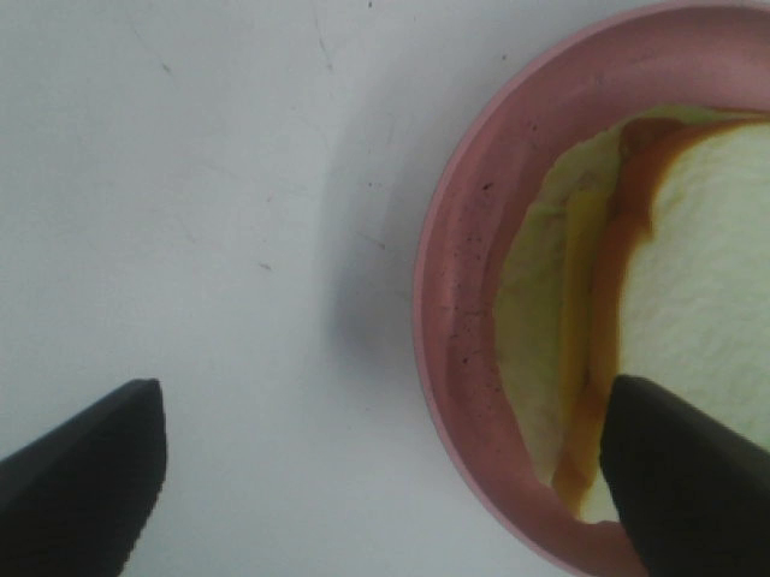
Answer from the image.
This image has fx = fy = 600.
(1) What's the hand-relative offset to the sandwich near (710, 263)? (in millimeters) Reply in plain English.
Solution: The sandwich near (710, 263) is 101 millimetres right, 6 millimetres up and 70 millimetres forward.
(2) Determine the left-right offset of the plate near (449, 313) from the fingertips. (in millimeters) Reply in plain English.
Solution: My estimate is 26 millimetres right.
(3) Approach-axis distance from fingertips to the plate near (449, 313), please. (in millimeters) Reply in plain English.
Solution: 102 millimetres or so.
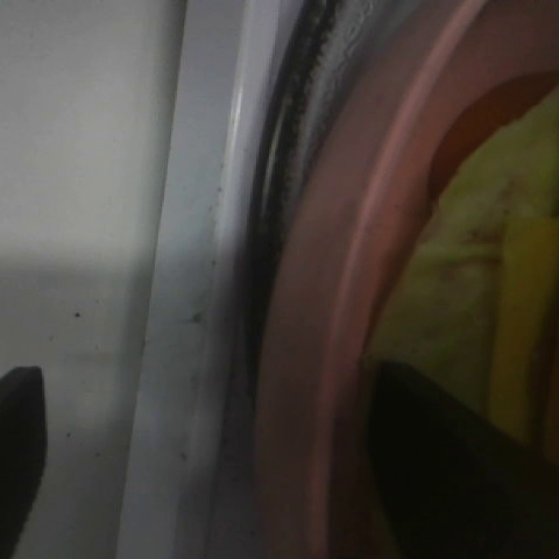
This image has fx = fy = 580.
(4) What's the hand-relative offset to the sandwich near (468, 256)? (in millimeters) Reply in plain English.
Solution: The sandwich near (468, 256) is 52 millimetres right, 31 millimetres up and 6 millimetres forward.
